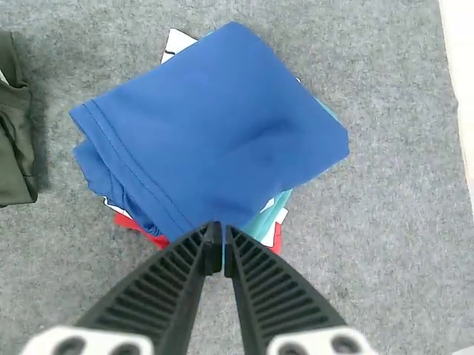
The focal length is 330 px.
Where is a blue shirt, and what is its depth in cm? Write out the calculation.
Pixel: (215, 141)
Edges: (104, 198), (304, 88)
Span in the image = sqrt((304 - 104)^2 + (198 - 88)^2) = 228 px
Real span ≈ 17.2 cm
Distance = focal length * real span / span in the image = 330 * 17.2 / 228 = 24.9 cm
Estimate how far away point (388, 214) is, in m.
0.379
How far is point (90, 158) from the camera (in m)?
0.235
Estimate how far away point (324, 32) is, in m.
0.369
